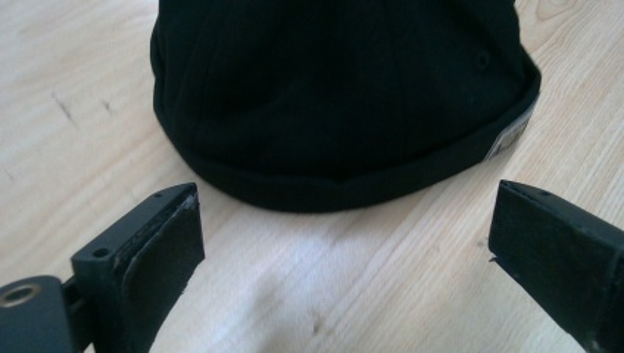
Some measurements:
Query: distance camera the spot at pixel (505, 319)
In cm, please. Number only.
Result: 12.7
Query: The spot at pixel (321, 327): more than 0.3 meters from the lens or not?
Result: No.
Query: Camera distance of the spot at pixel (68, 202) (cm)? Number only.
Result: 17.0
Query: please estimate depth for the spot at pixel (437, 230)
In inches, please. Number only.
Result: 5.7
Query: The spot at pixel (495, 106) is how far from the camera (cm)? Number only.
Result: 14.2
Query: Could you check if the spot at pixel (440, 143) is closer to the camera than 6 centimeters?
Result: No.
